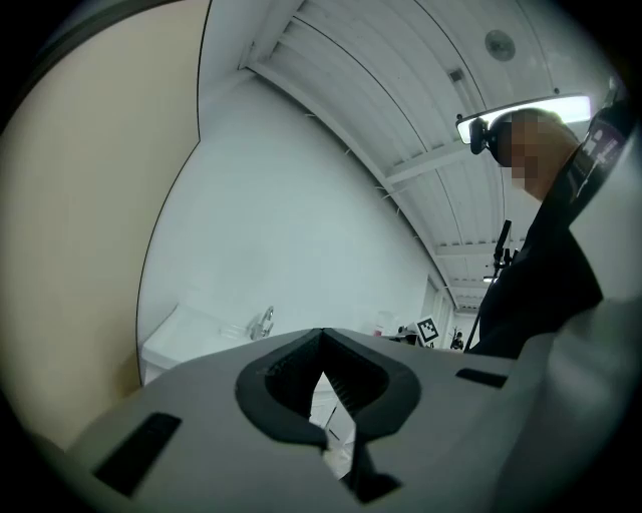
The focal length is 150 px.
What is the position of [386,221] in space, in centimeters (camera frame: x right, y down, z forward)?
(85.0, -46.4, 191.8)

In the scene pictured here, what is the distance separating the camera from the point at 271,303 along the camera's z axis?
1017 millimetres

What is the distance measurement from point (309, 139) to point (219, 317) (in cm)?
168.0

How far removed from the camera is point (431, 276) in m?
3.116

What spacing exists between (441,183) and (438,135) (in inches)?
25.33

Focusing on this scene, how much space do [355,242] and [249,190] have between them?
1.081m

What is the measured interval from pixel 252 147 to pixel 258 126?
24.4 centimetres

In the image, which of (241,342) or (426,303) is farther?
(426,303)

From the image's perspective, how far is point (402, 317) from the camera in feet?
6.904

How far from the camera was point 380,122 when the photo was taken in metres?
1.193

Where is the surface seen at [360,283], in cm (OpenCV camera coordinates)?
(39.3, 28.3, 155.6)

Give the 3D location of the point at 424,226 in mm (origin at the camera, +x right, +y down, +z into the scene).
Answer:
(1735, -505, 2285)

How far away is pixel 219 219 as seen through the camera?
842 mm

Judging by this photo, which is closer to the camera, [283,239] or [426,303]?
[283,239]

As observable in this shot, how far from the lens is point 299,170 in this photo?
1.192 meters

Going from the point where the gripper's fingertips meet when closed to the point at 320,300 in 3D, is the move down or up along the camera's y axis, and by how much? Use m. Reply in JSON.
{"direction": "down", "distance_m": 0.320}

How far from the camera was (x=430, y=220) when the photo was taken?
2156 mm

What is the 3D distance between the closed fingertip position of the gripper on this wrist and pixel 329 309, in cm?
126.8

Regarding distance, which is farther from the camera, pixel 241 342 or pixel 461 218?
pixel 461 218

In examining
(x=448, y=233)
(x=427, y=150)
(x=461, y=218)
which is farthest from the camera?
(x=448, y=233)

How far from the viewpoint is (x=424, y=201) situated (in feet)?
6.184

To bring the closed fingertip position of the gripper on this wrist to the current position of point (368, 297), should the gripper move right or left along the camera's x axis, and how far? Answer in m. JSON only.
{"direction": "right", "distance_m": 0.500}

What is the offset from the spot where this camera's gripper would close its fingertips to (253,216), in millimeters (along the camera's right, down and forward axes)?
(-491, -326, 863)

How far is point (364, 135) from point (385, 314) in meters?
1.893

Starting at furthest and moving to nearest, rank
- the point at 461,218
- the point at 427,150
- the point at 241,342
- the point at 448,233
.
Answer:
1. the point at 448,233
2. the point at 461,218
3. the point at 427,150
4. the point at 241,342

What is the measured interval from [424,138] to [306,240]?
5.247ft

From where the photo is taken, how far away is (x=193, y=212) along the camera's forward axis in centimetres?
74.5
